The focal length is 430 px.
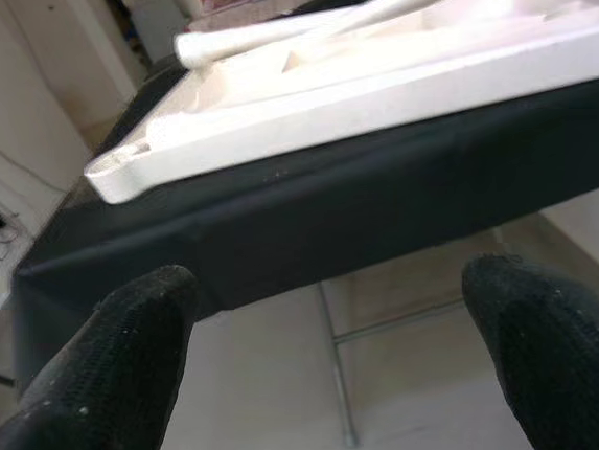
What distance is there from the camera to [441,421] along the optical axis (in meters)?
0.887

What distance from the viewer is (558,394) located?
67mm

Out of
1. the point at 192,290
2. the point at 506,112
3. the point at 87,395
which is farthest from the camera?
the point at 506,112

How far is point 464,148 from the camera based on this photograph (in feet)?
0.979

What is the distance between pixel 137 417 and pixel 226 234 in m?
0.258

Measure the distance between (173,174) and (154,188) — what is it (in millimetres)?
24

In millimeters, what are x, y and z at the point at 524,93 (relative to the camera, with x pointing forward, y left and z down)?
(301, -161, -94)

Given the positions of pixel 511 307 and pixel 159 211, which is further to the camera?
pixel 159 211

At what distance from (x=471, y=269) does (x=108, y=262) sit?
0.968 ft

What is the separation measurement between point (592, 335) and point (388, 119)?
0.272 metres

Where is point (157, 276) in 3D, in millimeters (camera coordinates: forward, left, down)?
(90, 30, 11)

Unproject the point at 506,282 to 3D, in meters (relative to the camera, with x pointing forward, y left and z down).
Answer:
(0.083, -0.041, 0.011)

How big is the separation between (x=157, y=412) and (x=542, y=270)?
2.95 inches

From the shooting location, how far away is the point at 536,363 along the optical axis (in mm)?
72

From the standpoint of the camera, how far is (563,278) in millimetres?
76

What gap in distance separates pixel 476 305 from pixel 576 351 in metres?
0.028

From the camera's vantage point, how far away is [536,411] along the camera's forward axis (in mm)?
72

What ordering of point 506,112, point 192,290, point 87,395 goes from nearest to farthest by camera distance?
point 87,395, point 192,290, point 506,112

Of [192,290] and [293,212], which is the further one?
[293,212]

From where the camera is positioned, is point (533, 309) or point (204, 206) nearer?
point (533, 309)

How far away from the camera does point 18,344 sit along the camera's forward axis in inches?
13.20

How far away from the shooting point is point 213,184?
0.340 meters

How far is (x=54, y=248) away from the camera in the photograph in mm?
340
